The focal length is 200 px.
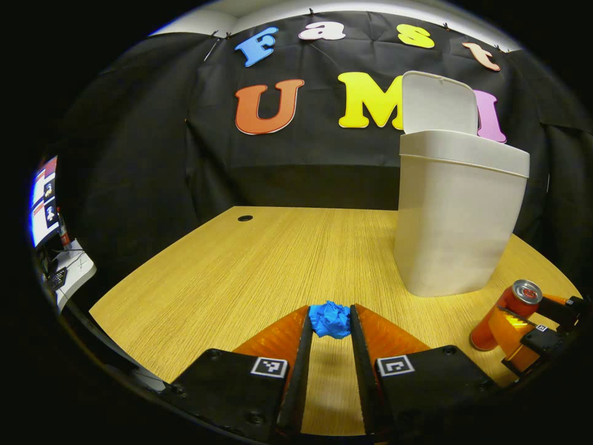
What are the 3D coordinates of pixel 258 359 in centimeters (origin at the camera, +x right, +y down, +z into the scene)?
(-2.0, 6.6, 6.5)

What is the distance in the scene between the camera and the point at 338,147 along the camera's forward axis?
621 millimetres

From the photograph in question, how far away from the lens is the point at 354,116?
57.3 centimetres

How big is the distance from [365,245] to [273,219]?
0.965 feet

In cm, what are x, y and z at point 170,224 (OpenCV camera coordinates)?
(-52.9, 0.6, 69.9)

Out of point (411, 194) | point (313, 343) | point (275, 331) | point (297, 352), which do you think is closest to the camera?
point (297, 352)

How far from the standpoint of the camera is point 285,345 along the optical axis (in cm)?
8.4

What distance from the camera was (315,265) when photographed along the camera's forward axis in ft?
1.16

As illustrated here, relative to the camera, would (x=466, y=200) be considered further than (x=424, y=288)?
No

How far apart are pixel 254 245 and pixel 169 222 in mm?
505

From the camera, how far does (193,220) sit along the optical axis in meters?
0.80

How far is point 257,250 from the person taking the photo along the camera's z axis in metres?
0.42

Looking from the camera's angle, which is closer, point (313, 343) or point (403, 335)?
point (403, 335)

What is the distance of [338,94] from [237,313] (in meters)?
0.77

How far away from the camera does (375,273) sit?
312 millimetres

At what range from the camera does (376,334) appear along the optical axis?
0.281ft

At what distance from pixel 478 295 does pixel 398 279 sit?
15.5cm

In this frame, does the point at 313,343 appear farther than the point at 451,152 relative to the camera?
Yes

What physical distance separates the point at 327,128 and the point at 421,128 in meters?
0.38

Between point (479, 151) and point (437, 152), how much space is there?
56 mm

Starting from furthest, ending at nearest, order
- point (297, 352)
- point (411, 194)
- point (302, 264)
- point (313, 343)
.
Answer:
point (302, 264) → point (411, 194) → point (313, 343) → point (297, 352)

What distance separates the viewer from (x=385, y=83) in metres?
0.50

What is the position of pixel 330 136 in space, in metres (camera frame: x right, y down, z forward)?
(0.106, -0.336, 0.616)
